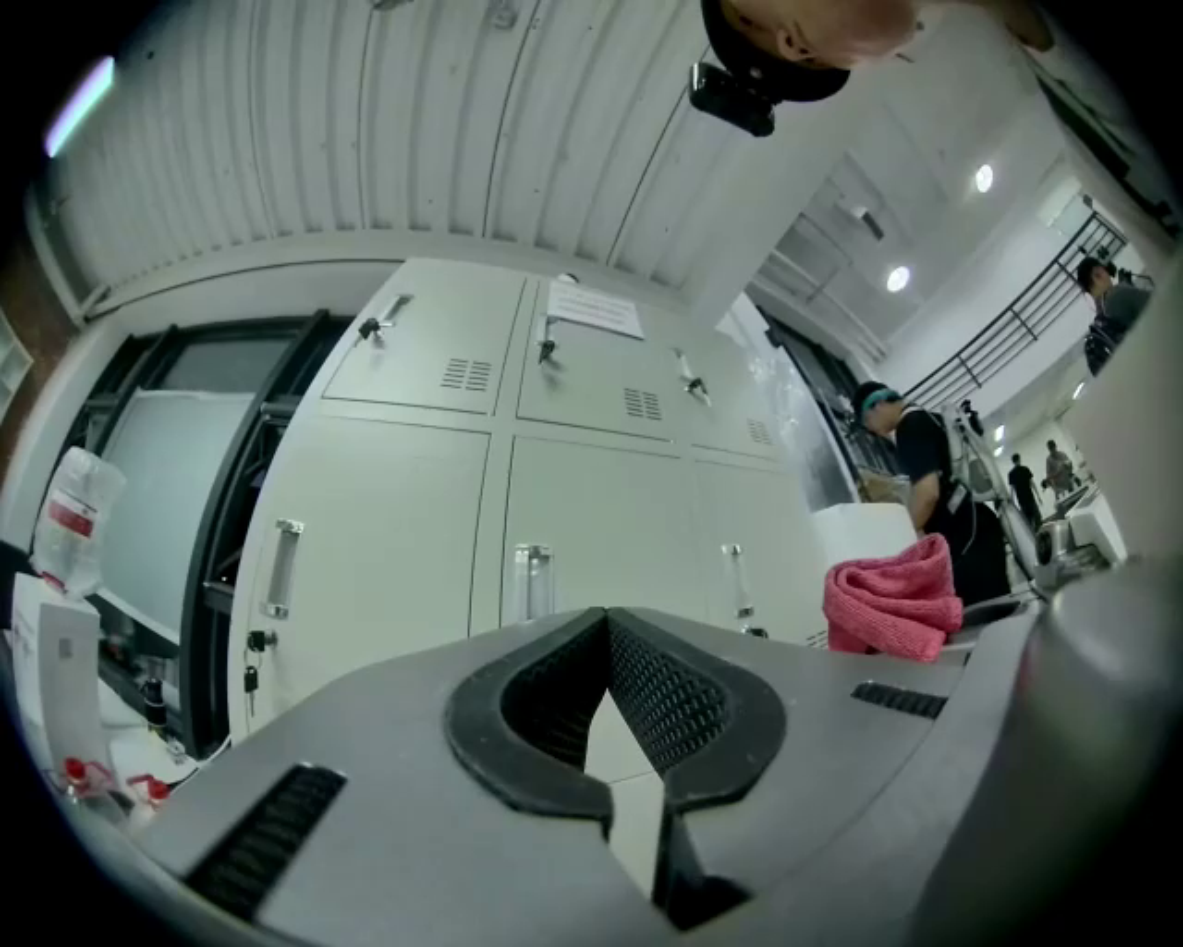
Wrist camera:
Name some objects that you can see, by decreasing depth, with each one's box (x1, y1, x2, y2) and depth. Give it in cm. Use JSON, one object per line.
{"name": "white paper sheet", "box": [547, 281, 643, 338], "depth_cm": 56.1}
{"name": "gray metal locker cabinet", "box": [673, 326, 784, 461], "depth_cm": 55.3}
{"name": "gray metal locker cabinet", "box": [518, 281, 682, 440], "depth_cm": 46.7}
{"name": "gray metal locker cabinet", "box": [693, 461, 826, 644], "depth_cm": 45.4}
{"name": "gray metal locker cabinet", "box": [323, 261, 527, 414], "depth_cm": 40.0}
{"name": "gray metal locker cabinet", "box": [503, 437, 706, 621], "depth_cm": 35.3}

